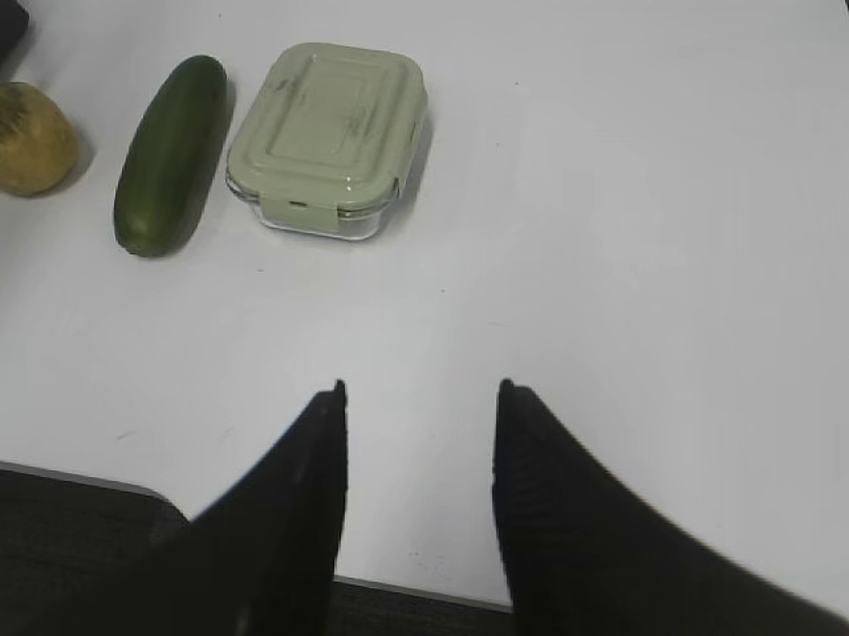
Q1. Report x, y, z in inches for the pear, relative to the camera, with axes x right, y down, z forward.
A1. (-9.5, -3.7, 15.9)

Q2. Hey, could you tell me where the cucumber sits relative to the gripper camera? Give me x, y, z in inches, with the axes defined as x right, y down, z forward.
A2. (-6.4, -3.5, 16.3)

